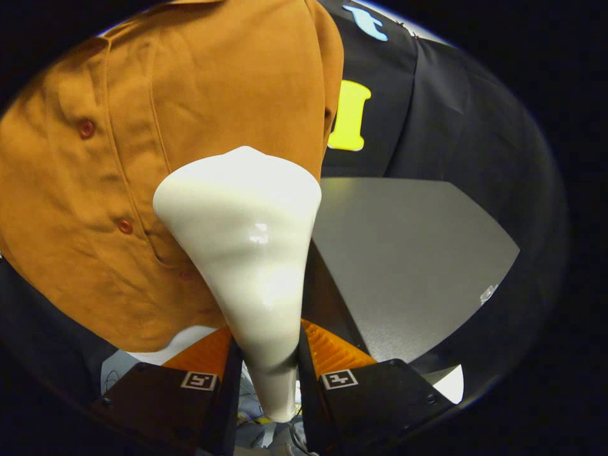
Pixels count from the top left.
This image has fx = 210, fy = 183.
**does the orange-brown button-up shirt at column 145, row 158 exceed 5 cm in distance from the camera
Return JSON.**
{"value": true}

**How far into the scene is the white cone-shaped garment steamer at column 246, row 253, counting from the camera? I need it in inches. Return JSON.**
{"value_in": 4.1}

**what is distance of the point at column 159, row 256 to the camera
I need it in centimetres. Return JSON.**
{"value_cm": 14.7}

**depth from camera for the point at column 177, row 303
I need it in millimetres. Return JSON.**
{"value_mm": 180}

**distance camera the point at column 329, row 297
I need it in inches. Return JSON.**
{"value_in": 7.7}

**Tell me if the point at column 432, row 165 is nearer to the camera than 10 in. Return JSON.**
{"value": false}

